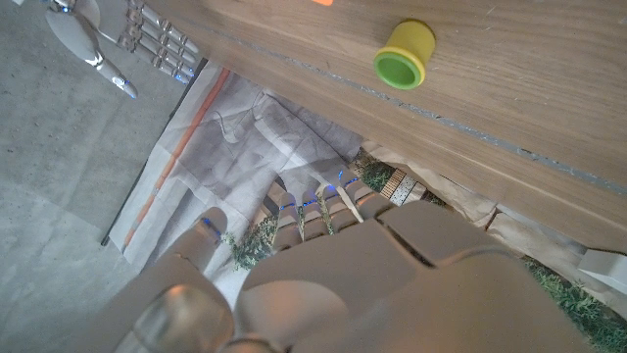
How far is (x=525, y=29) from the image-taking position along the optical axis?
0.164 metres

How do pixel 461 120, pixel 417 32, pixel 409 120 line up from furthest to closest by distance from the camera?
pixel 409 120
pixel 461 120
pixel 417 32

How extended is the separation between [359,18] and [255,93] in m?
0.622

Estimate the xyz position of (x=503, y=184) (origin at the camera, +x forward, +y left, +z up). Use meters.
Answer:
(0.402, -0.356, -0.005)

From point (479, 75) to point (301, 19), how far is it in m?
0.229

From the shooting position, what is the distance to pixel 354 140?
64.2 cm

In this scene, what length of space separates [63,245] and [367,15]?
1272 millimetres

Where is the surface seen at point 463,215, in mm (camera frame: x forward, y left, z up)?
(519, -367, -73)

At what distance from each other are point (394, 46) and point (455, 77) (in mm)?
92

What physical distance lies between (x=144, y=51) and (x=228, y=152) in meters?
0.427

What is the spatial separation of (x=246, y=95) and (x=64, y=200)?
2.466 feet

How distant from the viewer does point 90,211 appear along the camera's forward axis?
883 millimetres

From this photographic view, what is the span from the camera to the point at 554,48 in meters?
0.163

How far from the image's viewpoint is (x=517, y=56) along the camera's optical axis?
0.601 feet

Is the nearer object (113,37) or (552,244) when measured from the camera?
(113,37)

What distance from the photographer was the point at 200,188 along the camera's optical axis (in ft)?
2.607

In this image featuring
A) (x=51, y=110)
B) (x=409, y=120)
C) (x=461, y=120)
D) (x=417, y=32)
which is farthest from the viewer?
(x=51, y=110)

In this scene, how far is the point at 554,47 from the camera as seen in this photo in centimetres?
16.3

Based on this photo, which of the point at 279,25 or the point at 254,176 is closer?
the point at 279,25

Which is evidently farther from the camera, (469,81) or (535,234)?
(535,234)

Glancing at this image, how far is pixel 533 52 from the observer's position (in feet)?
0.571

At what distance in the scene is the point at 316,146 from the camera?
27.38 inches

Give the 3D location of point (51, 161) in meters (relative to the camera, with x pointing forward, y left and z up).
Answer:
(0.729, 0.853, 0.062)
